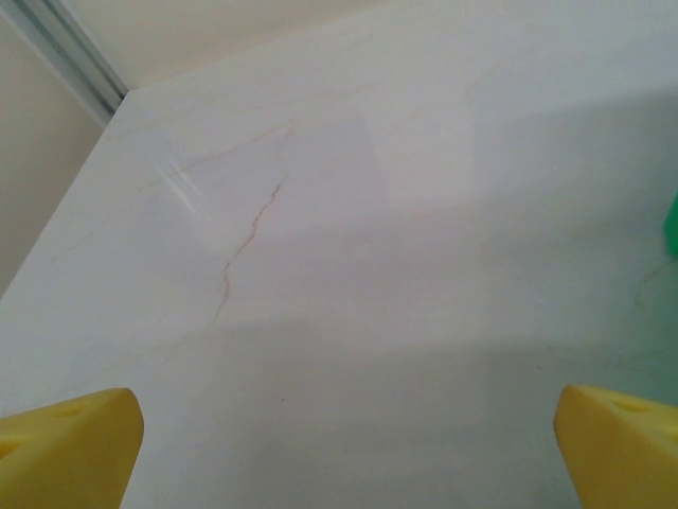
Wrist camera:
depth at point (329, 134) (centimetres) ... 28
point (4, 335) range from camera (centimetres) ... 25
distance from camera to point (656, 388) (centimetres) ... 13
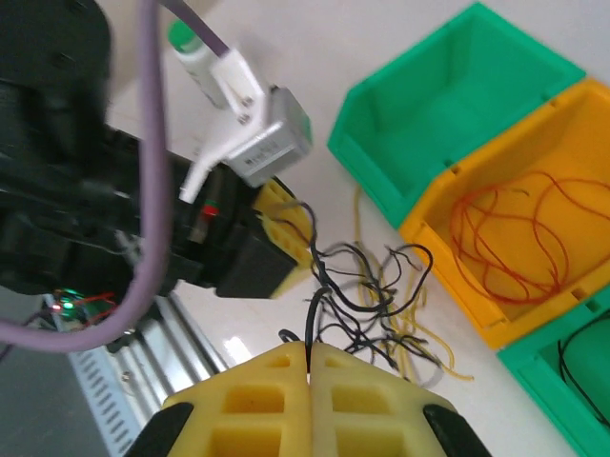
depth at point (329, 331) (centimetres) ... 35
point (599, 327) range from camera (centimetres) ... 28
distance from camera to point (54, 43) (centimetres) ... 14
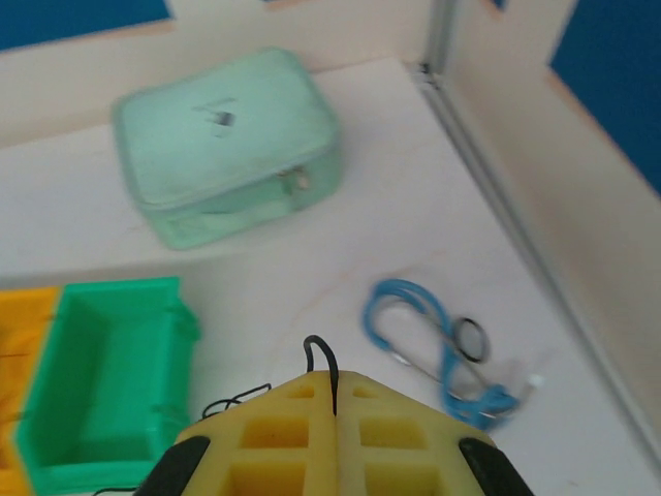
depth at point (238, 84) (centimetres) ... 53
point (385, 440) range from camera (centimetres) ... 7
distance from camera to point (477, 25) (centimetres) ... 57
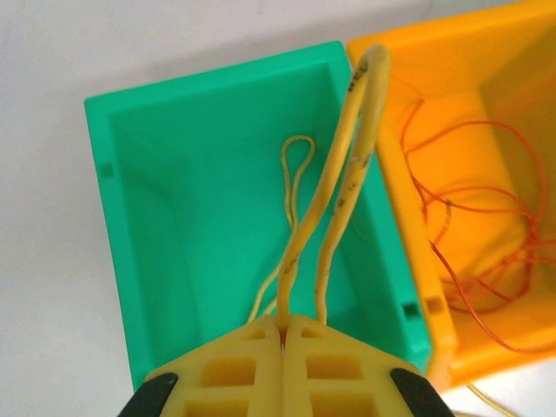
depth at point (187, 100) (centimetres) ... 15
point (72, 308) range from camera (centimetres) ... 21
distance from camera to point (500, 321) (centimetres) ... 19
